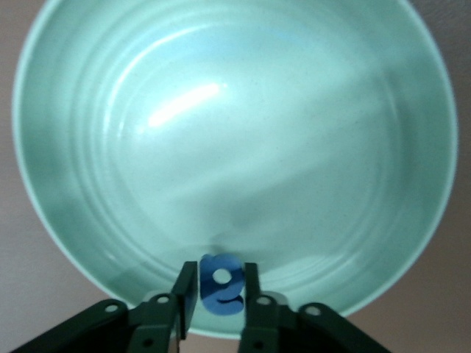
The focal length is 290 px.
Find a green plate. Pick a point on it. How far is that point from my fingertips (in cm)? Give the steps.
Where the fingertips would meet: pixel (219, 287), depth ≈ 16.4 cm
Green plate: pixel (66, 243), depth ≈ 15.7 cm
Forward = object depth - fingertip depth = 15.7 - 16.4 = -0.7 cm
Right of the fingertips ≈ -8.5 cm
Down from the fingertips ≈ -2.7 cm
Total distance = √(forward² + right² + down²) = √((-0.7)² + (-8.5)² + (-2.7)²) = 8.9 cm
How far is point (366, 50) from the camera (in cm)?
11.7
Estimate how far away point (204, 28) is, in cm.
12.8
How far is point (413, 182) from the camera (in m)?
0.131
